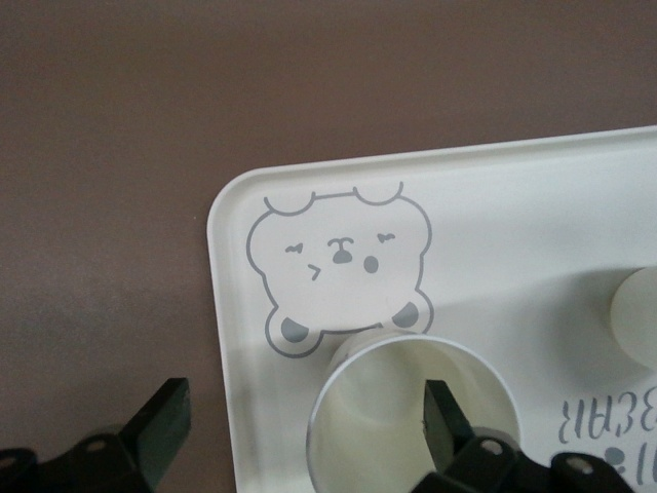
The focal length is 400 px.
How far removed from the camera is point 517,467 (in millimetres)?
100

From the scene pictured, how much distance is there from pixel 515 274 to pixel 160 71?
23.4 cm

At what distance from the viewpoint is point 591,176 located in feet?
0.755

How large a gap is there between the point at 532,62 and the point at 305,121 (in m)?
0.139

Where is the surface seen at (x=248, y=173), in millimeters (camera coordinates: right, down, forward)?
(-44, -41, 212)

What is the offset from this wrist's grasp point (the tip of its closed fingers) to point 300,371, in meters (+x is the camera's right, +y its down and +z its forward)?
(-0.007, 0.004, 0.055)

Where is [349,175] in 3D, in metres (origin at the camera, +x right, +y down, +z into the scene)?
(0.010, -0.043, 0.225)

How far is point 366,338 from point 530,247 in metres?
0.108

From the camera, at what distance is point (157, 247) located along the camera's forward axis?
222 millimetres

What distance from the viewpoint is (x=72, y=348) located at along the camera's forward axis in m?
0.218

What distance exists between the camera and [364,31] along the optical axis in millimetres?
232

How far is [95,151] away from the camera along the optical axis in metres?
0.224

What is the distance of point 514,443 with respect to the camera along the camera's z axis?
160mm

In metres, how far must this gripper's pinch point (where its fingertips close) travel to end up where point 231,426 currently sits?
0.069

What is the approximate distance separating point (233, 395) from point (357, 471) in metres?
0.076

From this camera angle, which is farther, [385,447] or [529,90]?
[529,90]

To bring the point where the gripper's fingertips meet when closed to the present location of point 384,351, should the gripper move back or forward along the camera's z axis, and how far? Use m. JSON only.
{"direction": "forward", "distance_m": 0.056}

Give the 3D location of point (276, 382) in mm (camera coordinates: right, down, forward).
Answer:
(-30, 72, 219)

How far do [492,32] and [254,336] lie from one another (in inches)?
8.85

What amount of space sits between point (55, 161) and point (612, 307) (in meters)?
0.326

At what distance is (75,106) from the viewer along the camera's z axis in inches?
8.84

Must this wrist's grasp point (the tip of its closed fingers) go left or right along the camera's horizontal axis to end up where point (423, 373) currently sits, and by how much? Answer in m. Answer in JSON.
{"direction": "right", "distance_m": 0.061}

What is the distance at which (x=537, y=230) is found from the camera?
22.8 cm
